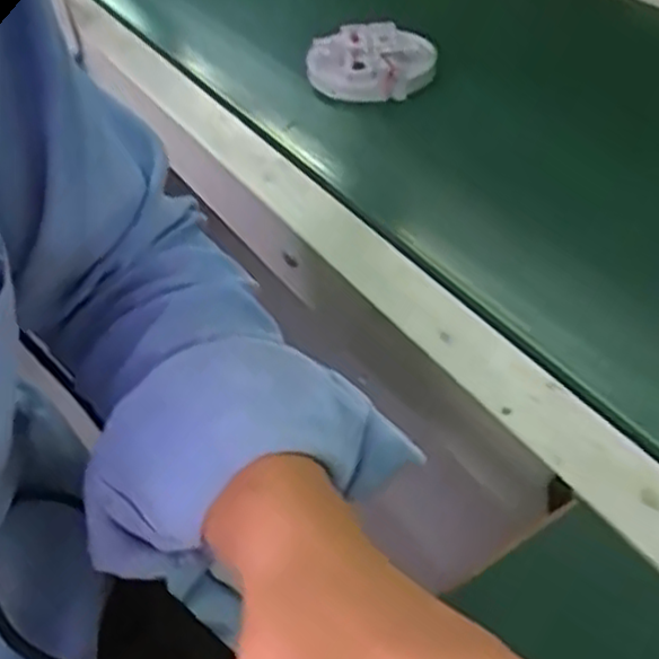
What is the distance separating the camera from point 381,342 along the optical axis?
1.444 feet

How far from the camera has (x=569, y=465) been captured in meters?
0.345

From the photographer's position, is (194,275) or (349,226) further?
(349,226)

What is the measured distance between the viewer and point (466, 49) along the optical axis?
1.058m

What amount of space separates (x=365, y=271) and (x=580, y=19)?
51.2 centimetres

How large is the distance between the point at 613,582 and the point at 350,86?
1.363 feet

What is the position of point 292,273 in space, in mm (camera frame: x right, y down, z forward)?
(-25, -37, 517)

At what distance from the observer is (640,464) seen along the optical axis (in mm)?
343

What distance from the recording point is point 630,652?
33.1 cm

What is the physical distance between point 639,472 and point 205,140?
36.8 cm

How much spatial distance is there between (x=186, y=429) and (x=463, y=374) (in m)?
0.153

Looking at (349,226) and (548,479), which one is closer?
(548,479)

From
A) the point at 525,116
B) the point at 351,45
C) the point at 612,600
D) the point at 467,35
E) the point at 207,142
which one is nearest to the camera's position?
the point at 612,600

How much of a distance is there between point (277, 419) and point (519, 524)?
0.150 meters

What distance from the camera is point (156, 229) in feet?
1.141

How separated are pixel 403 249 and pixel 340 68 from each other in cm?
22.4

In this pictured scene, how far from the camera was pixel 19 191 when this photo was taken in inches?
10.99

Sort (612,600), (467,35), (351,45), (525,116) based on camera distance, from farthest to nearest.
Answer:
(467,35), (525,116), (351,45), (612,600)

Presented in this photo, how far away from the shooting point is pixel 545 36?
2.855 ft

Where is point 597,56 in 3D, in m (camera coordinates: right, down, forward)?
(0.285, -0.290, 0.831)

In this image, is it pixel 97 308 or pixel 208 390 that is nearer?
pixel 208 390

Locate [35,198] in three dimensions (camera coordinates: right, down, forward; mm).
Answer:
(-107, -48, 282)

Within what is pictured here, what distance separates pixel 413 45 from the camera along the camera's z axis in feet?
2.071
